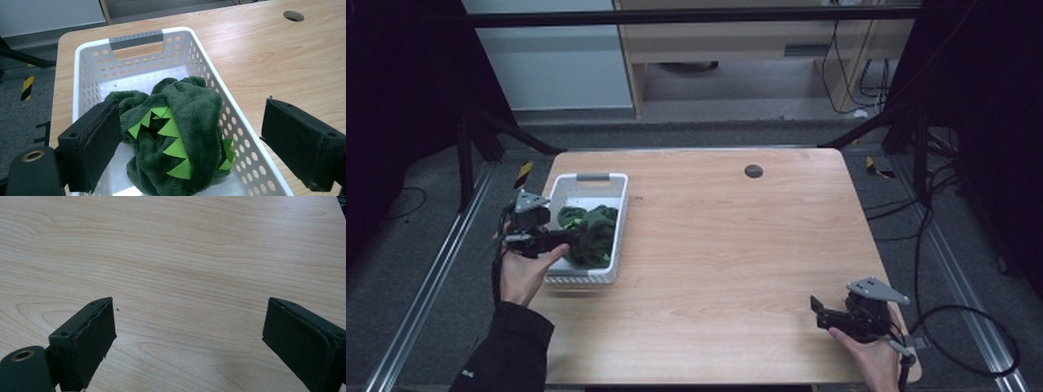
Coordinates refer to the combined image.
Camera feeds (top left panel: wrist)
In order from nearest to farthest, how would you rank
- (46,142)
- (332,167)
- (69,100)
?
(332,167)
(69,100)
(46,142)

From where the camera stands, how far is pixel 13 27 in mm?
1160

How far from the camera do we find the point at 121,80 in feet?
0.998

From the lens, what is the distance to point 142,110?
0.180m

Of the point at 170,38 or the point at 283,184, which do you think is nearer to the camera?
the point at 283,184

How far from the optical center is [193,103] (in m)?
0.158

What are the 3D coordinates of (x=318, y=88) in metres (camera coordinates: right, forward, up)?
(0.253, 0.305, 0.017)

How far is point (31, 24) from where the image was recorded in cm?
116.9

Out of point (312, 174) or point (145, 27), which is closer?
point (312, 174)

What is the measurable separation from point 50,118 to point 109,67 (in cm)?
86.3

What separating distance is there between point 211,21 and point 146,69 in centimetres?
21.7

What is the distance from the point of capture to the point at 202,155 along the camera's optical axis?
5.41 inches

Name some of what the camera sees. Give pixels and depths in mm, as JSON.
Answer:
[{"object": "basket", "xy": [90, 73], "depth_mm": 264}, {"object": "plush toy", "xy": [183, 134], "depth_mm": 145}]

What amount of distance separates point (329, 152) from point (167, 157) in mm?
106

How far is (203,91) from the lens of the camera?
0.171 metres

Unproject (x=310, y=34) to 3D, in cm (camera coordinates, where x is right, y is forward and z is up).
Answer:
(30.7, 39.2, 14.2)

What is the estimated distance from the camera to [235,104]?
19.5cm

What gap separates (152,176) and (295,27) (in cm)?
45.6
